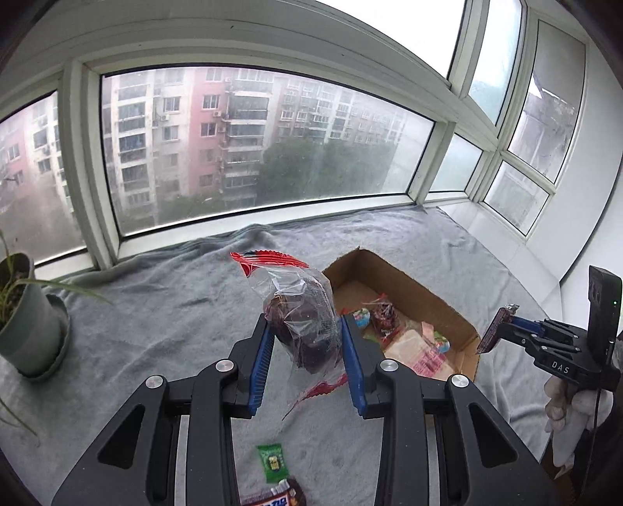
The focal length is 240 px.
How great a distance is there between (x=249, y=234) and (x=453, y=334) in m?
0.399

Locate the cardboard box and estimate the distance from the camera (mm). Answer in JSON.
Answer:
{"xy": [440, 303], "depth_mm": 334}

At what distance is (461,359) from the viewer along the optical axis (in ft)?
0.994

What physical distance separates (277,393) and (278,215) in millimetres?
352

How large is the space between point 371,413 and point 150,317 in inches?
12.55

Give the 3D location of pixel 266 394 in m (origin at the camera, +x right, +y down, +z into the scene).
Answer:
(-0.047, 0.155, 0.243)

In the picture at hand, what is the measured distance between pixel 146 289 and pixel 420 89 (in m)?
0.665

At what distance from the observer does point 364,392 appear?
0.219ft

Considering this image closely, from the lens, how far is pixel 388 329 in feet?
1.055

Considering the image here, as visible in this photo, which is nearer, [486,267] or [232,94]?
[232,94]

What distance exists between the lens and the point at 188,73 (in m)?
0.235

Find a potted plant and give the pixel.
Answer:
(23, 331)

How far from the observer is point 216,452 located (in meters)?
0.040

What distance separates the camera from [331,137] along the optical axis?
0.467 m

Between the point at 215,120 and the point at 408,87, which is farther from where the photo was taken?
the point at 408,87

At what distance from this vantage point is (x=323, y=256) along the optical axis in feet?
1.483

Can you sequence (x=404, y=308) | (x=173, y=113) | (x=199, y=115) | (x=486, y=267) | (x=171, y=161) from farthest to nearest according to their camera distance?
(x=486, y=267)
(x=404, y=308)
(x=171, y=161)
(x=199, y=115)
(x=173, y=113)

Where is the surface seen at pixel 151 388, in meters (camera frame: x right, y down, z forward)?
(-0.050, 0.042, 0.057)

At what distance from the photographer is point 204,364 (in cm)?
25.1
